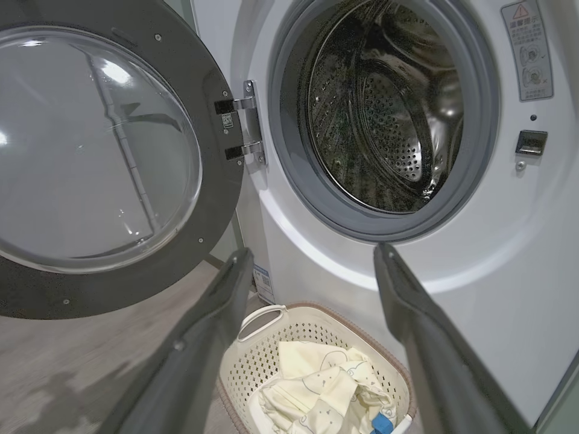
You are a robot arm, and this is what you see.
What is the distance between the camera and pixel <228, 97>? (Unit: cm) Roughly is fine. About 47 cm.
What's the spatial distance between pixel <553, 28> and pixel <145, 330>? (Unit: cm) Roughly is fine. About 92 cm.
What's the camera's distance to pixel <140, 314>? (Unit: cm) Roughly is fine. About 84 cm.
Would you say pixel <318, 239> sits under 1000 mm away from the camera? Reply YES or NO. YES.
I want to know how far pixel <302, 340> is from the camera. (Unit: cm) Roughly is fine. About 57 cm.
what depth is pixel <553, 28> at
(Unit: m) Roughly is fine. About 0.20 m.
